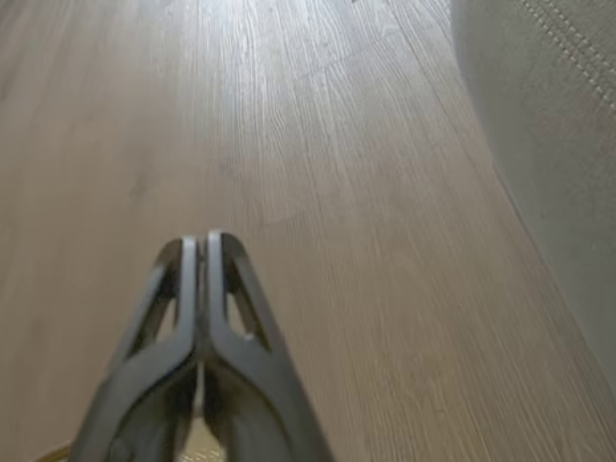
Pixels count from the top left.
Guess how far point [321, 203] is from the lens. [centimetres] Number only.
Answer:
80.9
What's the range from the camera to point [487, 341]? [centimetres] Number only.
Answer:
61.7
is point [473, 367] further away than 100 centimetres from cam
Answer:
No
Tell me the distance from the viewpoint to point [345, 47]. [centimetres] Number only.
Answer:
100.5
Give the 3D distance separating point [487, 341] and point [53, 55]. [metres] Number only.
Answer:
1.393
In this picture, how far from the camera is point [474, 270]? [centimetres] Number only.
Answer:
66.8
